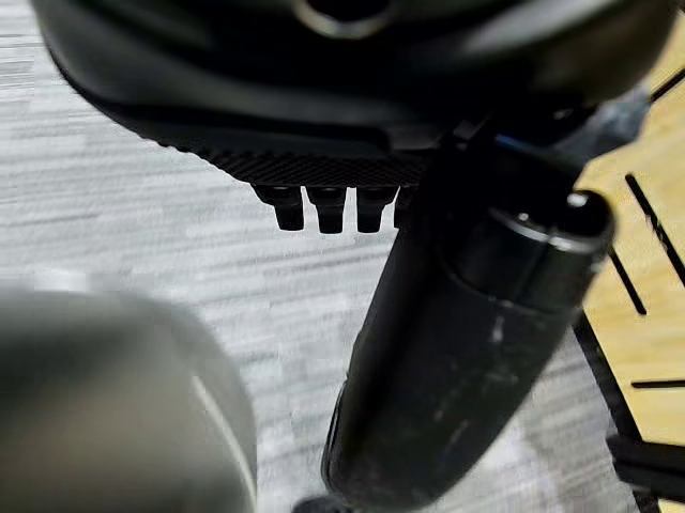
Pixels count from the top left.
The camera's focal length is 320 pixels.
Estimate the distance between the camera and pixel (65, 164). Answer: 671 millimetres
If you measured from the camera, would pixel (618, 495) or pixel (656, 368) be closer? Answer: Pixel (656, 368)
How far would I have to move to get from pixel (311, 482) to pixel (65, 164) in a straight line? Answer: 792 millimetres
I'd like the distance from the camera to pixel (587, 487). Answer: 635 millimetres
